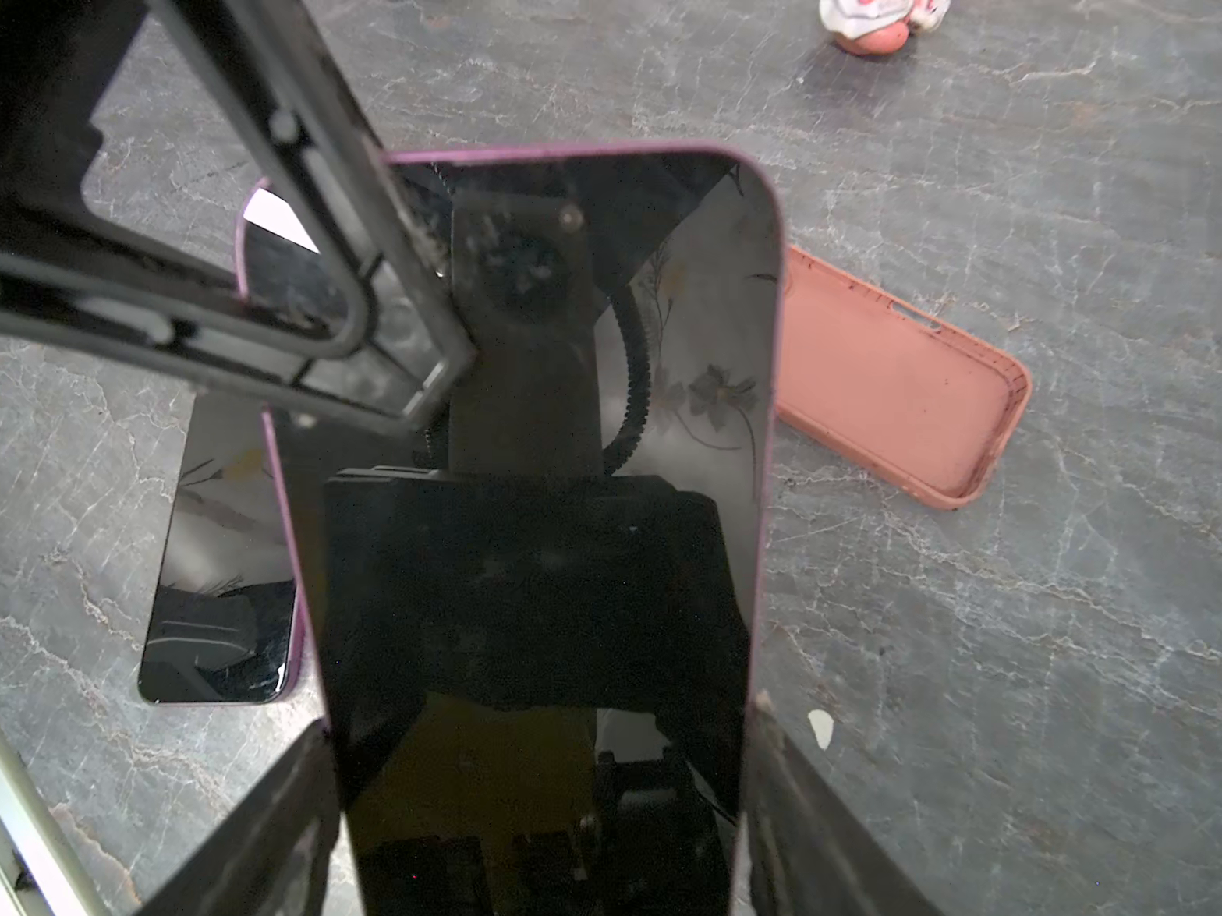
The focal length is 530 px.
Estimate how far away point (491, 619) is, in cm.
8.6
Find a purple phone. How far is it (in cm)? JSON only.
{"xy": [525, 553], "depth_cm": 8.3}
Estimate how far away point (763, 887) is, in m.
0.089
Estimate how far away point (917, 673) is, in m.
0.203
